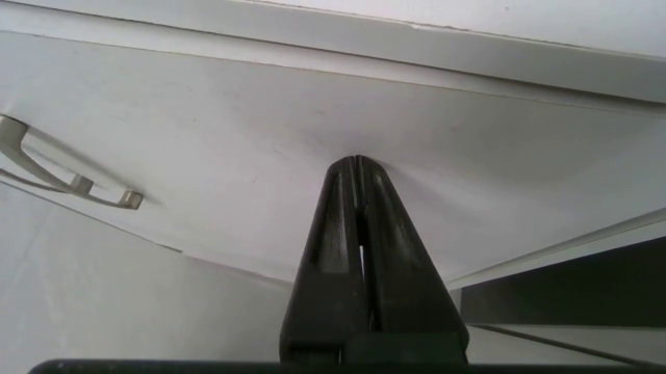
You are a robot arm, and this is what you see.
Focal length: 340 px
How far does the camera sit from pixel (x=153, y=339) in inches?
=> 35.2 in
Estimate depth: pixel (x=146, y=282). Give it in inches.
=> 37.0 in
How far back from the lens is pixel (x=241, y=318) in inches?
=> 35.5 in
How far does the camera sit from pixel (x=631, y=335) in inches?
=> 14.7 in
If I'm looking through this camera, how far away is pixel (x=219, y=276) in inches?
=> 37.0 in
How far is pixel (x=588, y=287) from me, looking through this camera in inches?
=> 15.8 in
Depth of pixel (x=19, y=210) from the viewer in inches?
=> 40.4 in
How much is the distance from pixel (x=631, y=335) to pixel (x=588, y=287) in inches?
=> 2.3 in
